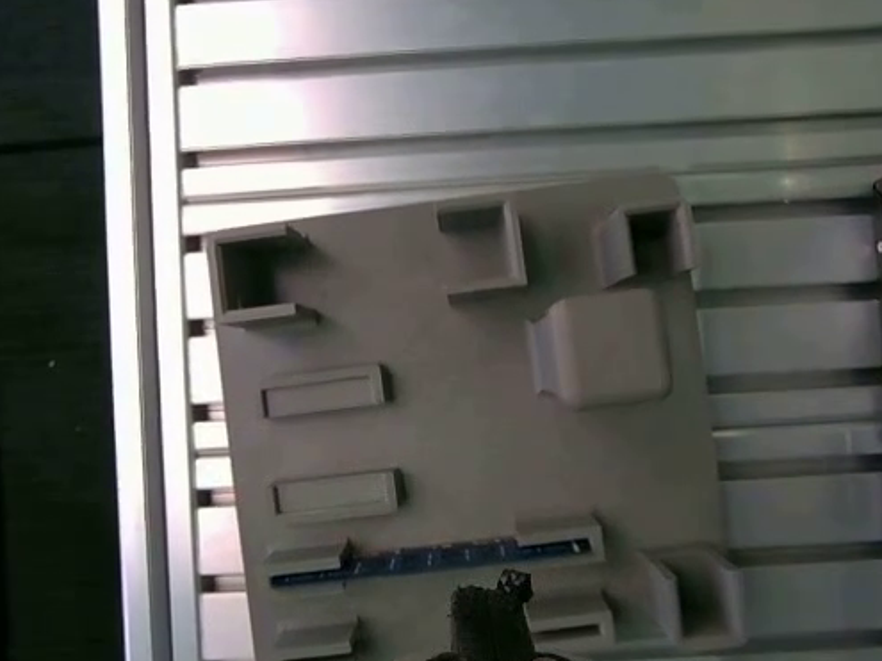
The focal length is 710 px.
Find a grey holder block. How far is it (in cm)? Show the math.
Pixel: (597, 348)
Edge pixels: (590, 294), (605, 404)
Apparent size = √((605 - 590)² + (404 - 294)²) = 111 px
Real size ≈ 2.8 cm
Depth = focal length · real size / apparent size = 710 · 2.8 / 111 = 17.9 cm
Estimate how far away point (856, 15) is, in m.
0.33
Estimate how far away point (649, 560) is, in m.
0.30
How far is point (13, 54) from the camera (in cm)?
121.4
